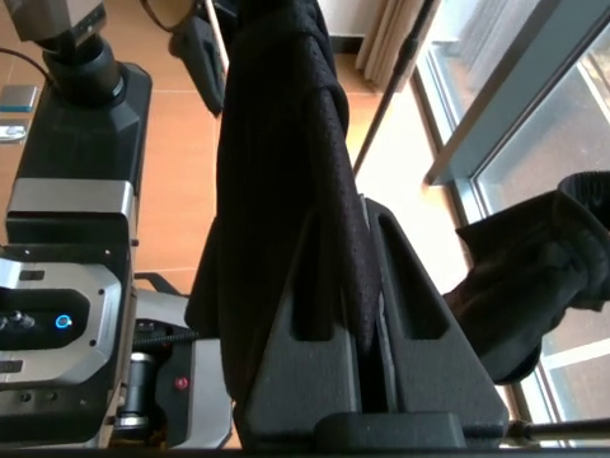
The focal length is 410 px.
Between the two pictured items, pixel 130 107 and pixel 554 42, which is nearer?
pixel 130 107

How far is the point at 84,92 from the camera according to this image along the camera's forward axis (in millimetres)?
545

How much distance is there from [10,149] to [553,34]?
1734 millimetres

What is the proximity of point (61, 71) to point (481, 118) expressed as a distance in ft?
3.673

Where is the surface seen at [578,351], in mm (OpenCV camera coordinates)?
(816, 365, 1185)

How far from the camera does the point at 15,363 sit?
0.457 m

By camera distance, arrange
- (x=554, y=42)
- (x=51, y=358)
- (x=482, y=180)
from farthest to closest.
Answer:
1. (x=482, y=180)
2. (x=554, y=42)
3. (x=51, y=358)

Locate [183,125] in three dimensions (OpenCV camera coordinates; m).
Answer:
(-0.490, -0.421, 1.669)

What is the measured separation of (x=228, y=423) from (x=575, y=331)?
3.372 ft

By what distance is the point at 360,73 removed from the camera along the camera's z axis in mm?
1870

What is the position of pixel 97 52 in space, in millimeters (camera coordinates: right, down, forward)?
(-269, -228, 534)

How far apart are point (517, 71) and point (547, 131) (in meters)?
0.234

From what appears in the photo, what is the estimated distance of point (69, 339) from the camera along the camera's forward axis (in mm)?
488

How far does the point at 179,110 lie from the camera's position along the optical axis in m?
1.703

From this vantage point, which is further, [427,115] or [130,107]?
[427,115]

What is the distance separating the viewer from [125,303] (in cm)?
52.4

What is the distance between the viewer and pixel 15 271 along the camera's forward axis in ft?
1.636

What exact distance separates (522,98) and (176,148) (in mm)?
1227

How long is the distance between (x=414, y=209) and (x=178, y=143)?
37.96 inches

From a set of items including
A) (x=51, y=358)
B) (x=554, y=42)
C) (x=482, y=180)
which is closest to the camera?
(x=51, y=358)

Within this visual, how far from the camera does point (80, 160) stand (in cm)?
55.5

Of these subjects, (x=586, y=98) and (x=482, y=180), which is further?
(x=482, y=180)

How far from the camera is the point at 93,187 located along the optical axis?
0.547m
